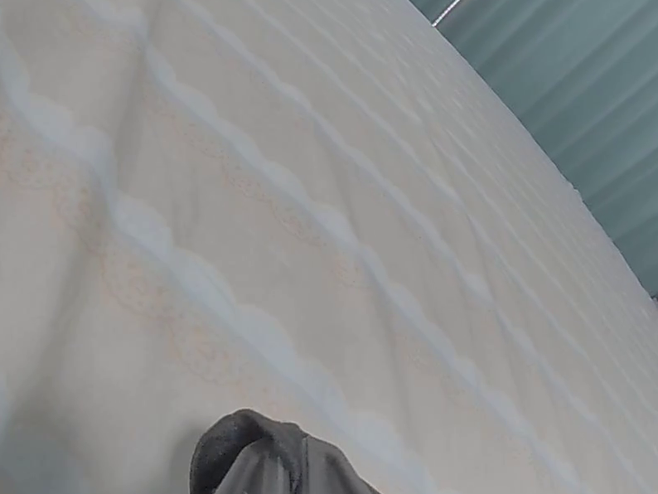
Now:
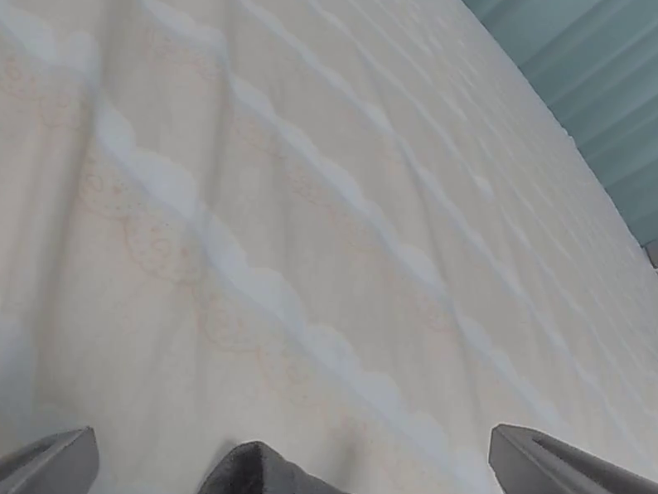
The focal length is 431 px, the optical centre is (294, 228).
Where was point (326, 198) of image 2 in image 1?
[231, 367]
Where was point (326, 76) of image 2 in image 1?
[265, 170]
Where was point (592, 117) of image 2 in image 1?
[599, 164]
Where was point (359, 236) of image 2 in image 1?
[279, 417]
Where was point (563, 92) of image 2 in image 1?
[569, 139]
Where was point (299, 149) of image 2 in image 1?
[200, 294]
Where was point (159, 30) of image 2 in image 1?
[13, 134]
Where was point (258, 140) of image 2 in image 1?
[132, 291]
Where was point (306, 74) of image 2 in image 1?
[234, 171]
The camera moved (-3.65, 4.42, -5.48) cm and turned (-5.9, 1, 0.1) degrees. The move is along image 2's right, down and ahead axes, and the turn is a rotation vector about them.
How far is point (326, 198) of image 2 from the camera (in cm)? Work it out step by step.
In image 1: (231, 367)
Lens distortion: small
With the camera's turn undone = (231, 367) rotated by (5.9, -1, -0.1) degrees = (225, 320)
Disparity in y = 320 - 198 = 122 px
Pixels from centre = 320 - 228 = 92 px
Depth = (focal length * move down - pixels from centre * move ahead) / disparity = (431 * 4.42 - 92 * (-5.48)) / 122 = (1905.02 - (-504.16)) / 122 = 2409.18 / 122 = 19.7 cm
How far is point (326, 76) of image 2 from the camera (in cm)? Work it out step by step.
In image 1: (265, 170)
Lens distortion: small
With the camera's turn undone = (265, 170) rotated by (5.9, -1, -0.1) degrees = (257, 124)
Disparity in x = 257 - 326 = -69 px
Pixels from centre = 257 - 294 = -37 px
Depth = (focal length * move right - pixels from centre * move ahead) / disparity = (431 * (-3.65) - (-37) * (-5.48)) / (-69) = (-1573.15 - 202.76) / (-69) = -1775.91 / (-69) = 25.7 cm
